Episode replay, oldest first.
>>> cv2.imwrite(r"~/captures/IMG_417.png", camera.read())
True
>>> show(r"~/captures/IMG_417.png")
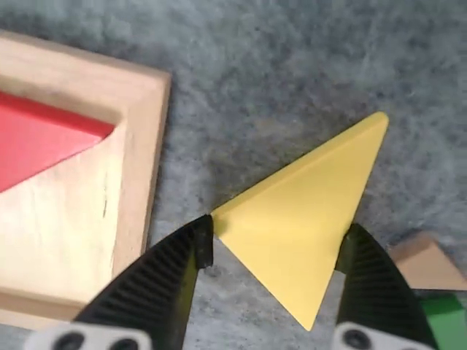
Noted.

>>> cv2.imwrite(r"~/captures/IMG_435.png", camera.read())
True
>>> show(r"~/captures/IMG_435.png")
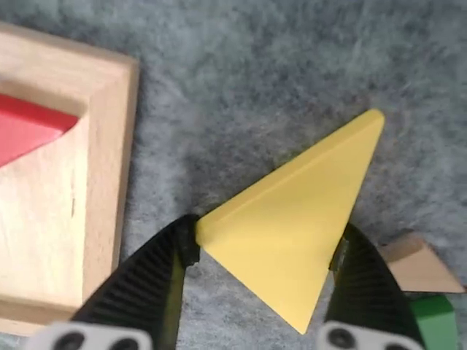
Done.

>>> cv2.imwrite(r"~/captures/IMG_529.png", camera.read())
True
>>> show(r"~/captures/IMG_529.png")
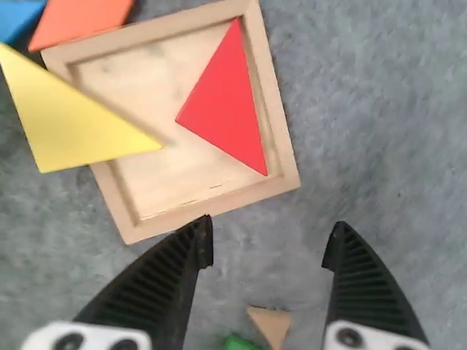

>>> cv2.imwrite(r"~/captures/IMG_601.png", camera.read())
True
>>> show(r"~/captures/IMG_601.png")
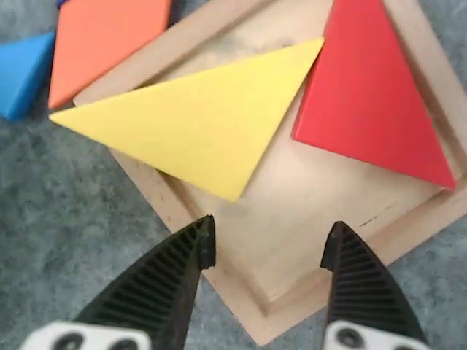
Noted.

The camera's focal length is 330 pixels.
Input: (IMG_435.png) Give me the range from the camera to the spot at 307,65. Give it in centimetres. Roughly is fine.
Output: Approximately 9 centimetres.
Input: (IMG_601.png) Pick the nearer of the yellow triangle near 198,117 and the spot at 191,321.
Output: The yellow triangle near 198,117.
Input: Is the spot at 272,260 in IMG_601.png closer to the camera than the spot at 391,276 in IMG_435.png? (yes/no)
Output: No.
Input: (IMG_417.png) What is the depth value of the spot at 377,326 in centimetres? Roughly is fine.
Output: Approximately 8 centimetres.
